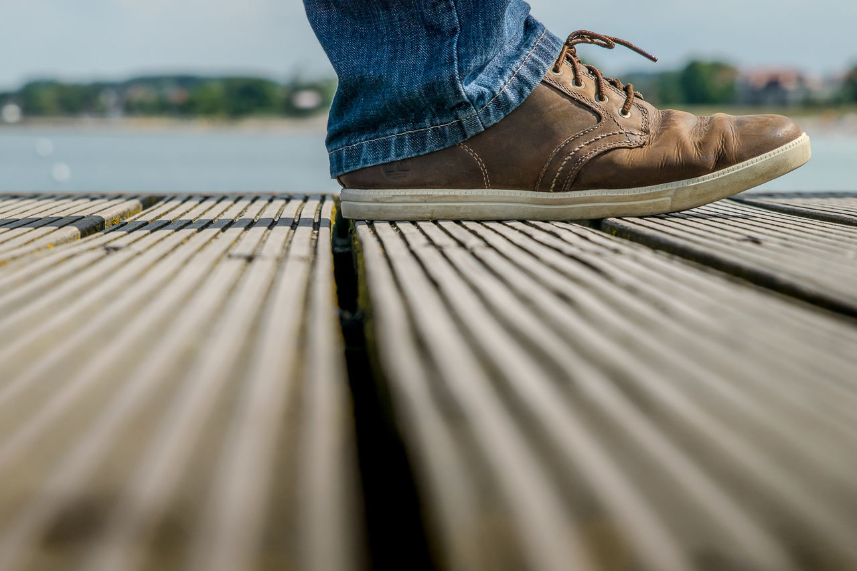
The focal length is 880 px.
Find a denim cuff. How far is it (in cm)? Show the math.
Location: (464, 124)
Endpoints: (333, 176), (560, 47)
Span in the image = √((560 - 333)² + (176 - 47)²) = 261 px
Physical span ≈ 16.8 cm
Depth = focal length · physical span / span in the image = 880 · 16.8 / 261 = 56.6 cm
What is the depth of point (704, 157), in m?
0.56
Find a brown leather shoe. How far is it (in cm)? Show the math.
Location: (583, 158)
Endpoints: (343, 182), (802, 134)
Span in the image = √((802 - 343)² + (182 - 134)²) = 462 px
Physical span ≈ 29.6 cm
Depth = focal length · physical span / span in the image = 880 · 29.6 / 462 = 56.4 cm
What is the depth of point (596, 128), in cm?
55.9
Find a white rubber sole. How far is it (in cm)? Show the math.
Location: (576, 198)
Endpoints: (343, 215), (809, 157)
Span in the image = √((809 - 343)² + (215 - 157)²) = 470 px
Physical span ≈ 30.1 cm
Depth = focal length · physical span / span in the image = 880 · 30.1 / 470 = 56.4 cm
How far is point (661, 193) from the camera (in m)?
0.57
